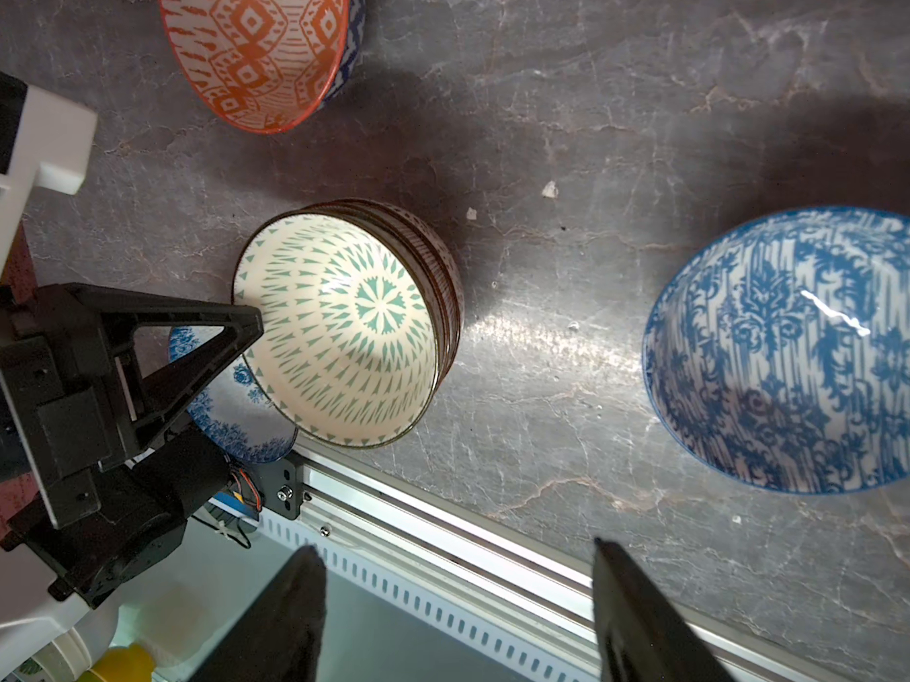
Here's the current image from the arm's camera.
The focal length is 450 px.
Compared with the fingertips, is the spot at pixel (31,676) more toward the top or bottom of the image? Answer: bottom
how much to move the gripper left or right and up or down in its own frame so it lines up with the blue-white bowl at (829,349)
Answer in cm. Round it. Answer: 18 centimetres right / 2 centimetres down
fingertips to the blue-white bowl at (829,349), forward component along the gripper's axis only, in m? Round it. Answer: roughly 0.12 metres
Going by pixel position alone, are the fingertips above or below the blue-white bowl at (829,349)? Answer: below
